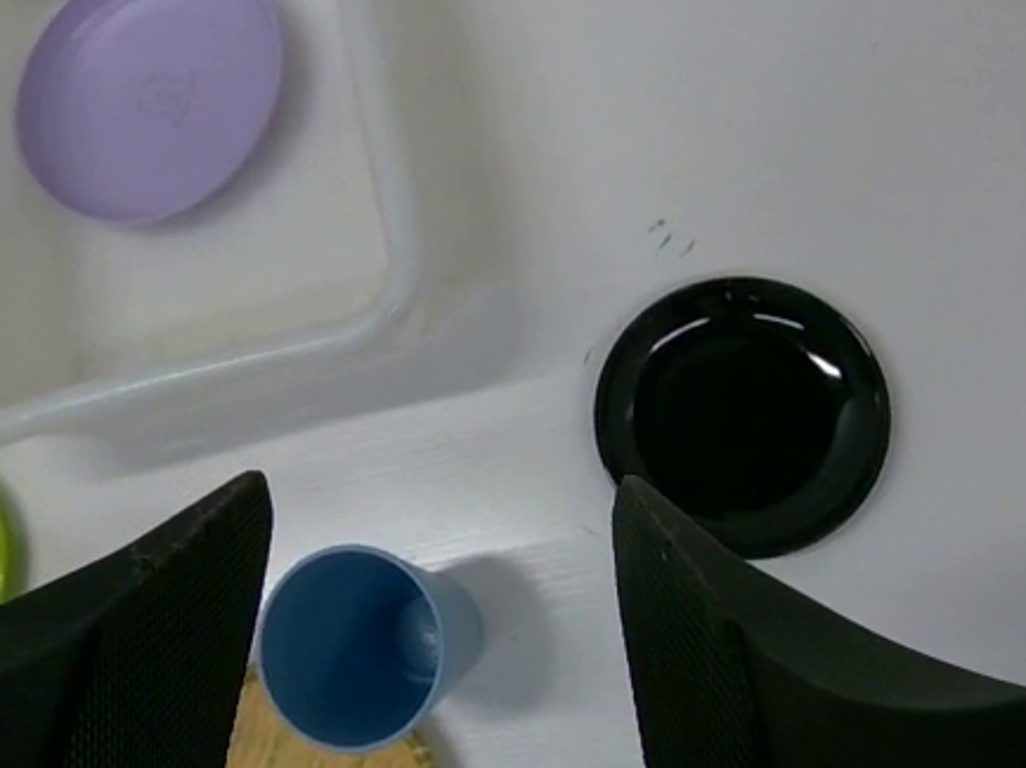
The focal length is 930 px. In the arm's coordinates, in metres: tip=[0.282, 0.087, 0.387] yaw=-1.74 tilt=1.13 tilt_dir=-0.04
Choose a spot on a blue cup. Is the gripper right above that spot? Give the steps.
Blue cup: pixel (367, 636)
Spot straight below the gripper: (653, 572)
Error right in the picture ≈ -0.149 m
Error up in the picture ≈ -0.035 m
Picture right, in the arm's axes = (cos(yaw), sin(yaw)) = (cos(-1.74), sin(-1.74)) = (-0.168, -0.986)
Picture up, in the arm's axes = (-sin(yaw), cos(yaw)) = (0.986, -0.168)
Move = error right × picture right + error up × picture up = -0.149 × (-0.168, -0.986) + (-0.035) × (0.986, -0.168) = (-0.009, 0.153) m
Target = tip + move = (0.282, 0.087) + (-0.009, 0.153) = (0.273, 0.240) m
Length of the move = √((-0.009)² + 0.153²) = 0.153 m
Lined up (within 0.02 m)? 0.153 ≥ 0.02, so no
